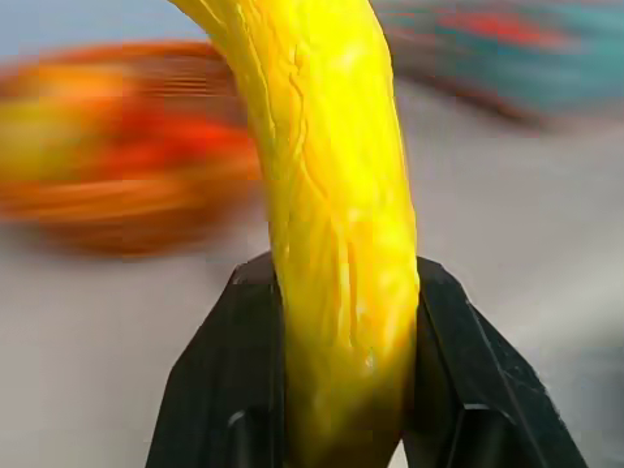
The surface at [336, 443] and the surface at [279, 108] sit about 1.9 inches from each other.
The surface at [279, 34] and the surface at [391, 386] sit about 2.0 inches from each other.
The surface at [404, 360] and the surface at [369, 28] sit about 1.9 inches from each other.
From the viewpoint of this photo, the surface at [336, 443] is 2.7 inches away.
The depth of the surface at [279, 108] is 2.9 inches.
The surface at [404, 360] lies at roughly 2.7 inches from the camera.
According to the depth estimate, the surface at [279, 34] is 2.9 inches from the camera.
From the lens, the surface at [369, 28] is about 3.1 inches away.
